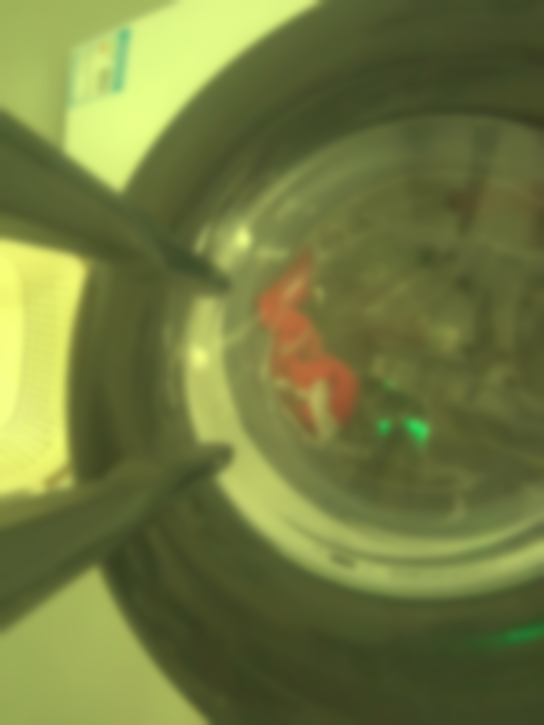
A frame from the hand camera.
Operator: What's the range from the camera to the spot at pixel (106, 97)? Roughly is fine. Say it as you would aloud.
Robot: Forty-one centimetres
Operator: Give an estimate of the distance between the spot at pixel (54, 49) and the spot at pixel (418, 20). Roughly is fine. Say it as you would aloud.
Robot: Forty-five centimetres
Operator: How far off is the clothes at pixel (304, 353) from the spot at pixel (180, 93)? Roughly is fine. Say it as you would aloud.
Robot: Twenty-eight centimetres
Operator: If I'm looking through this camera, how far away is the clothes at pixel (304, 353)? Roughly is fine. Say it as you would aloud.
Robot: Thirty-eight centimetres
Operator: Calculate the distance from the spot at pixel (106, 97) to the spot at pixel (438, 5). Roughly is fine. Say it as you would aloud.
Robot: Thirty-six centimetres
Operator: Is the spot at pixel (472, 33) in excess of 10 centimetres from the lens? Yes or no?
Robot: Yes
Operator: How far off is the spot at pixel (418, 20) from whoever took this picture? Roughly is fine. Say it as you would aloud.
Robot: Twenty-two centimetres
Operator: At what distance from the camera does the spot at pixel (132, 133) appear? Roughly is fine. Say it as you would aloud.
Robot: Thirty-nine centimetres
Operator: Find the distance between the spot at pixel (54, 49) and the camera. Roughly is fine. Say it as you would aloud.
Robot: Forty-four centimetres
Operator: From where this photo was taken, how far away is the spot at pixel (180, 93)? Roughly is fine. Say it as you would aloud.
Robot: Thirty-six centimetres
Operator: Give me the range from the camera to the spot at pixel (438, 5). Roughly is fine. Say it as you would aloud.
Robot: Twenty-one centimetres
